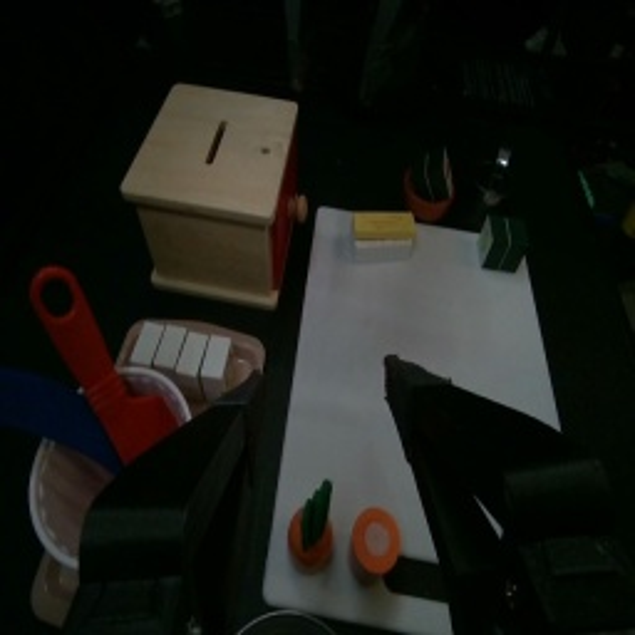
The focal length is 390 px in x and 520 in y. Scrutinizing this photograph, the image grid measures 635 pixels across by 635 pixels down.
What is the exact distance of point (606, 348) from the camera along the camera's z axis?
0.45 m

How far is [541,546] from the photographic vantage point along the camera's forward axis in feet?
0.23

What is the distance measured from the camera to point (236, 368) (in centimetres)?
40.1

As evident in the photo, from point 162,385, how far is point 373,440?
0.19 meters

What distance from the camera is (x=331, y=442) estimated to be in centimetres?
36.6

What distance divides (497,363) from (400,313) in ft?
0.36

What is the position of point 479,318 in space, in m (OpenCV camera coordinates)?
(0.186, -0.001, 0.448)

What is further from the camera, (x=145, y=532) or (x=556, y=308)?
(x=556, y=308)

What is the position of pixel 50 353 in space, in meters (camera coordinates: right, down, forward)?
(-0.283, 0.026, 0.407)

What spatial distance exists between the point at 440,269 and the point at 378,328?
10.9 cm

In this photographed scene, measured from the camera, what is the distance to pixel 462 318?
446 mm

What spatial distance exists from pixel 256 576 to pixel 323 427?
0.11 m

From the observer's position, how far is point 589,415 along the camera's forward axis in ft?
1.34

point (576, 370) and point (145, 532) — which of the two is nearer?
point (145, 532)

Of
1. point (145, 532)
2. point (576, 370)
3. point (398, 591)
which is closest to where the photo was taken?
point (145, 532)

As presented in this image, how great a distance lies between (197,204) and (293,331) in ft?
0.46

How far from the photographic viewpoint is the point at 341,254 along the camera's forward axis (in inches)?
18.94

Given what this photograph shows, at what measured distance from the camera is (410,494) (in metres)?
0.35

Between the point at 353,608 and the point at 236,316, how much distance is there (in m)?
0.25

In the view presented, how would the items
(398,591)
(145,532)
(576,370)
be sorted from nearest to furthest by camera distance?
(145,532), (398,591), (576,370)

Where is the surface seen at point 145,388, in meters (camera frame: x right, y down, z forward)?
(-0.129, 0.038, 0.288)

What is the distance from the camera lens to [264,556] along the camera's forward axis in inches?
12.66

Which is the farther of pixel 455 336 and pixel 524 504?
pixel 455 336
